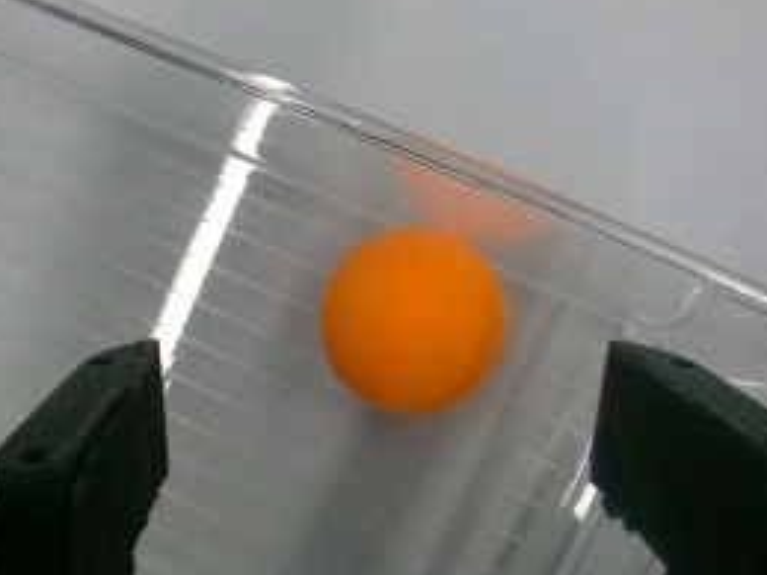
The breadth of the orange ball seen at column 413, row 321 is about 0.037 m.
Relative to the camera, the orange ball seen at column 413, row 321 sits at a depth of 0.121 m.
